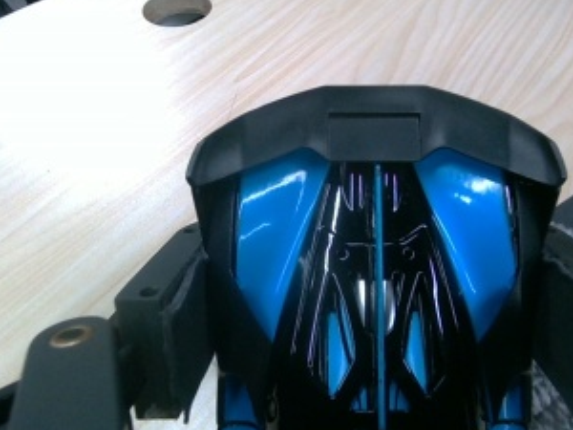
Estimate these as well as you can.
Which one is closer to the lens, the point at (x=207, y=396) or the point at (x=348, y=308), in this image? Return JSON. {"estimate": "point at (x=348, y=308)"}
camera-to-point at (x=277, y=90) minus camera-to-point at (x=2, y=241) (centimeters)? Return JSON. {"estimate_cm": 5.5}
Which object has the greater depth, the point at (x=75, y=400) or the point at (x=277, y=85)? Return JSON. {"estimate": "point at (x=277, y=85)"}
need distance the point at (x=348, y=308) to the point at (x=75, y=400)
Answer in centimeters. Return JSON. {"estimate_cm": 4.2}
